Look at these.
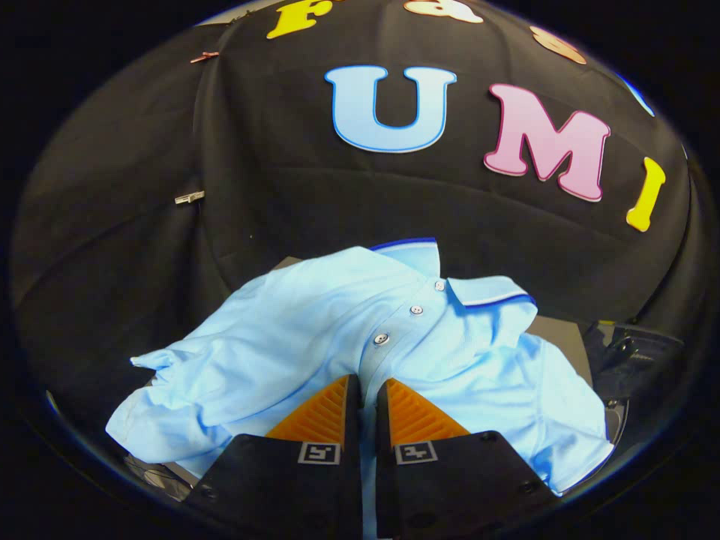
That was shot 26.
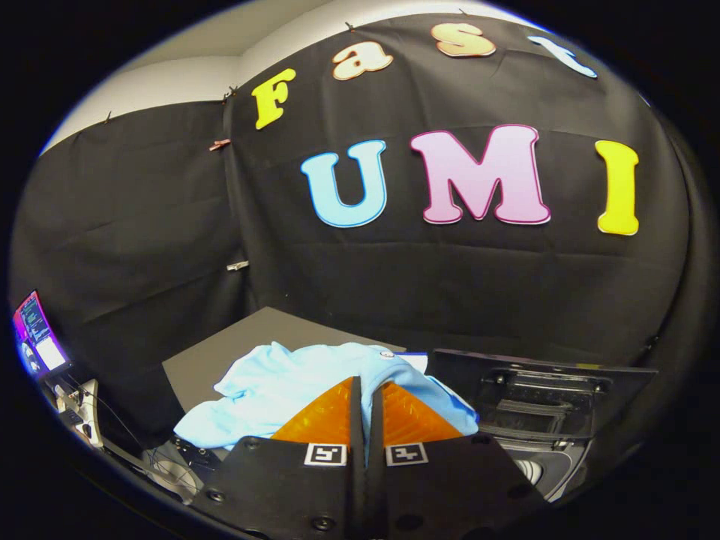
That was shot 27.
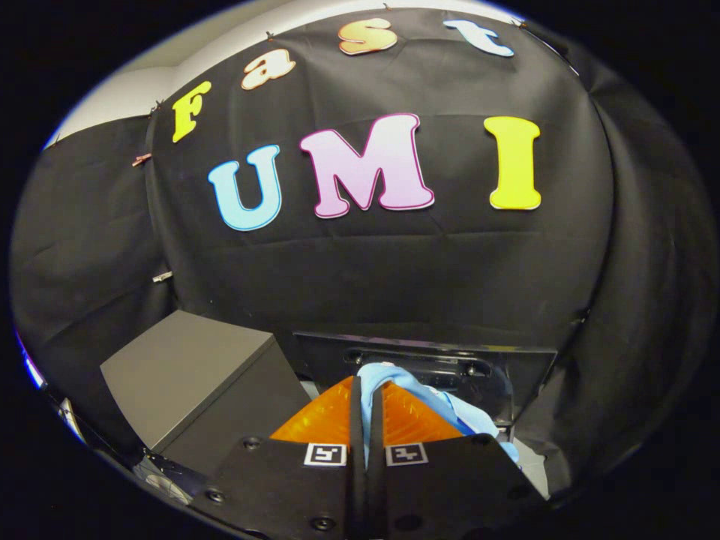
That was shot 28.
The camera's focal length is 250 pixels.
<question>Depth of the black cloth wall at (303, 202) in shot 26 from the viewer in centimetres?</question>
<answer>Approx. 66.9 centimeters</answer>
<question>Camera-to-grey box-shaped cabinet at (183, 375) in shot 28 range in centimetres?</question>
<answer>Approx. 25.6 centimeters</answer>
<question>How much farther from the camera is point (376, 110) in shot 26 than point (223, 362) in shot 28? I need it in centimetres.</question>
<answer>18.8 centimeters</answer>
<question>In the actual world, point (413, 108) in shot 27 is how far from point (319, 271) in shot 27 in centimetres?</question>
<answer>Approx. 74.7 centimeters</answer>
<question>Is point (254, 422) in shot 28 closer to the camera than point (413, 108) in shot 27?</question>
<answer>Yes</answer>
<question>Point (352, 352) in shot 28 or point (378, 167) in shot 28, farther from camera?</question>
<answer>Point (378, 167) in shot 28</answer>
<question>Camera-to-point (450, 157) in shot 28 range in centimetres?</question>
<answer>Approx. 56.7 centimeters</answer>
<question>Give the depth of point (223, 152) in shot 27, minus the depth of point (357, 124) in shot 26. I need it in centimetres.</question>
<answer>44.4 centimeters</answer>
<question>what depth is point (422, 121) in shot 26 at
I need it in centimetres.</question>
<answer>Approx. 47.1 centimeters</answer>
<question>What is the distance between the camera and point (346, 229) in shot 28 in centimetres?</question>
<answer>Approx. 73.4 centimeters</answer>
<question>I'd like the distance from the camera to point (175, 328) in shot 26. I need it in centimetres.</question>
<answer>Approx. 67.3 centimeters</answer>
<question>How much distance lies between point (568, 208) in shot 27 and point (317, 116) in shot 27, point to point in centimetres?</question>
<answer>Approx. 85.7 centimeters</answer>
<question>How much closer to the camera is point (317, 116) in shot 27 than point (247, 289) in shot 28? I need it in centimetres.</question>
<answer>21.4 centimeters</answer>
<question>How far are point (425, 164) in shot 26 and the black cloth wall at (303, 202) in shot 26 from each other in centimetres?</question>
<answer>Approx. 35.5 centimeters</answer>
